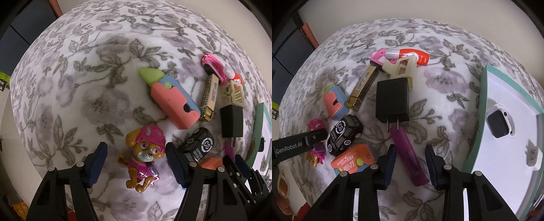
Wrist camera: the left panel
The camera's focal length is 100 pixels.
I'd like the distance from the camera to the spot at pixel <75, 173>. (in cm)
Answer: 6.1 cm
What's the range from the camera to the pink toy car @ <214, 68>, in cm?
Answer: 12.9 cm
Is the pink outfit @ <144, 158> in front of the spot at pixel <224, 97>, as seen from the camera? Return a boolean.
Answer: true
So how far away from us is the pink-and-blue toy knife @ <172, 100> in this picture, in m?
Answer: 0.120 m
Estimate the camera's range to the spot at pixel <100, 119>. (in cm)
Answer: 13.9 cm
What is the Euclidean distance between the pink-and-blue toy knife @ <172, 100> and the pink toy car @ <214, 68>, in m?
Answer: 0.115 m
